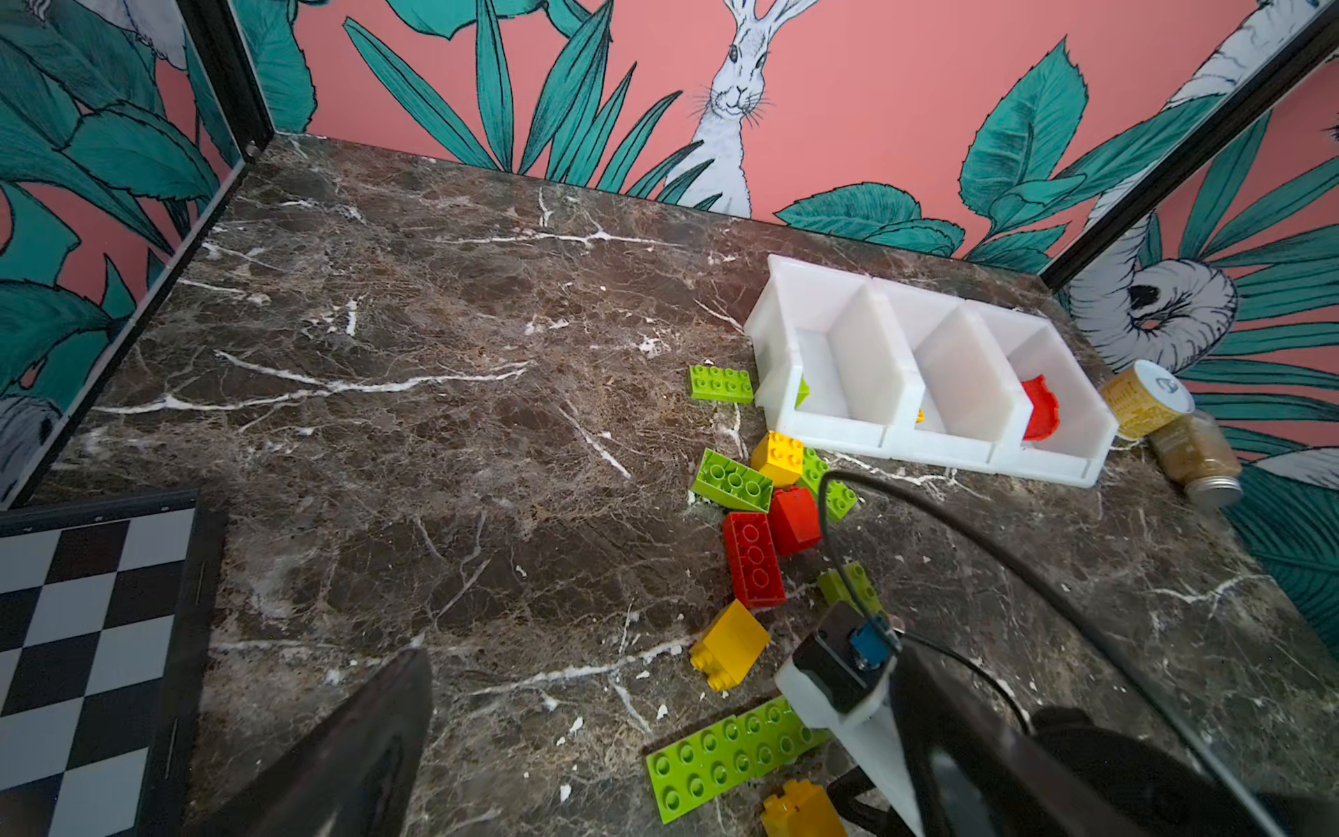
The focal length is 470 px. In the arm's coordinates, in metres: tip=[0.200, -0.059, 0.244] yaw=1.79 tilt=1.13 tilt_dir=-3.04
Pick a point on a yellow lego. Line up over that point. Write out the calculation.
Yellow lego: at (732, 643)
Spot straight below the gripper: (547, 749)
Offset right in the image ≈ 0.110 m
Offset up in the image ≈ 0.052 m
Image right, in the arm's axes = (cos(yaw), sin(yaw)) = (cos(1.79), sin(1.79)) = (-0.217, 0.976)
Image up, in the arm's axes = (-sin(yaw), cos(yaw)) = (-0.976, -0.217)
Move = offset right × image right + offset up × image up = 0.110 × (-0.217, 0.976) + 0.052 × (-0.976, -0.217) = (-0.075, 0.096) m
New position = tip + move = (0.200, -0.059) + (-0.075, 0.096) = (0.125, 0.037) m
Distance to move = √((-0.075)² + 0.096²) = 0.122 m
Lined up before moving (within 0.02 m)? 0.122 ≥ 0.02, so no
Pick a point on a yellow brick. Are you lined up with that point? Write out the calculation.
Yellow brick: at (778, 455)
Spot straight below the gripper: (547, 749)
Offset right in the image ≈ 0.163 m
Offset up in the image ≈ 0.189 m
Image right, in the arm's axes = (cos(yaw), sin(yaw)) = (cos(1.79), sin(1.79)) = (-0.217, 0.976)
Image up, in the arm's axes = (-sin(yaw), cos(yaw)) = (-0.976, -0.217)
Move = offset right × image right + offset up × image up = 0.163 × (-0.217, 0.976) + 0.189 × (-0.976, -0.217) = (-0.220, 0.118) m
New position = tip + move = (0.200, -0.059) + (-0.220, 0.118) = (-0.020, 0.059) m
Distance to move = √((-0.220)² + 0.118²) = 0.250 m
Lined up (within 0.02 m)? 0.250 ≥ 0.02, so no
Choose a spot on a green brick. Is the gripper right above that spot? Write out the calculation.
Green brick: at (727, 480)
Spot straight below the gripper: (547, 749)
Offset right in the image ≈ 0.123 m
Offset up in the image ≈ 0.171 m
Image right, in the arm's axes = (cos(yaw), sin(yaw)) = (cos(1.79), sin(1.79)) = (-0.217, 0.976)
Image up, in the arm's axes = (-sin(yaw), cos(yaw)) = (-0.976, -0.217)
Move = offset right × image right + offset up × image up = 0.123 × (-0.217, 0.976) + 0.171 × (-0.976, -0.217) = (-0.194, 0.083) m
New position = tip + move = (0.200, -0.059) + (-0.194, 0.083) = (0.006, 0.024) m
Distance to move = √((-0.194)² + 0.083²) = 0.211 m
Lined up (within 0.02 m)? 0.211 ≥ 0.02, so no
